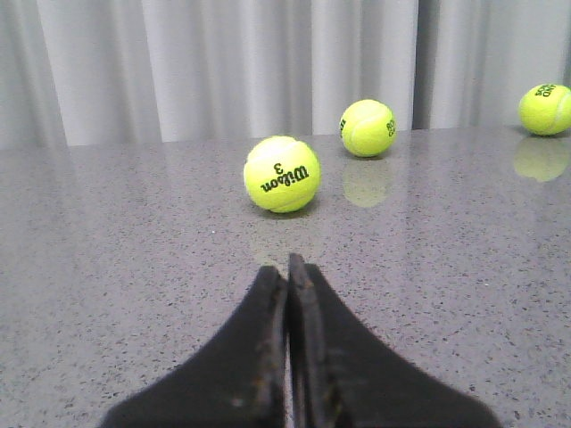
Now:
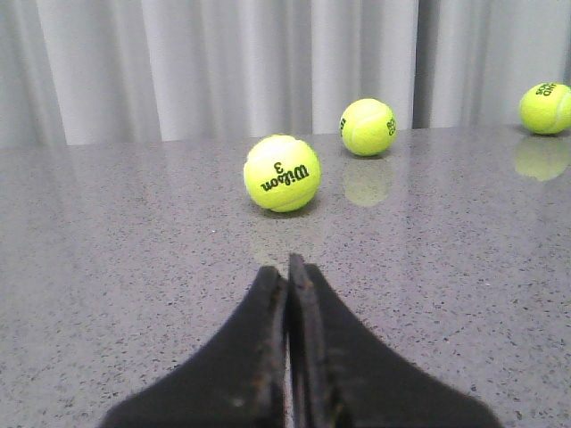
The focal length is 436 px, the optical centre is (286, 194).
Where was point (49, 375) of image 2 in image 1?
[50, 375]
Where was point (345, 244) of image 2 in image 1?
[345, 245]
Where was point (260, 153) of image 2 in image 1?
[260, 154]
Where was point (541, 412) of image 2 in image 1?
[539, 412]
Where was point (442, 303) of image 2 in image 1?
[441, 303]
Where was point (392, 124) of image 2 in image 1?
[391, 125]
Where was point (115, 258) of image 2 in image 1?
[115, 258]
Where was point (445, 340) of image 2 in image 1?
[444, 340]
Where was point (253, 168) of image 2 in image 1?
[253, 169]
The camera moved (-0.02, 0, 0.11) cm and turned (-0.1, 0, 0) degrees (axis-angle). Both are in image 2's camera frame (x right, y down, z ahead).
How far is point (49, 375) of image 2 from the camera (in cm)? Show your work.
Match in image 1: (50, 375)
Lens distortion: small
Corrected for the turn = (50, 375) rotated by (0.1, 0, 0) degrees = (50, 374)
Disparity in x = 50 - 49 = 1 px, too small to triangulate
Depth ≈ 22.3 cm
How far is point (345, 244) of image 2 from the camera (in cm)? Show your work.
Match in image 1: (345, 245)
Lens distortion: small
Corrected for the turn = (345, 245) rotated by (0.1, 0, 0) degrees = (345, 244)
Disparity in x = 345 - 345 = 0 px, too small to triangulate
Depth ≈ 33.4 cm
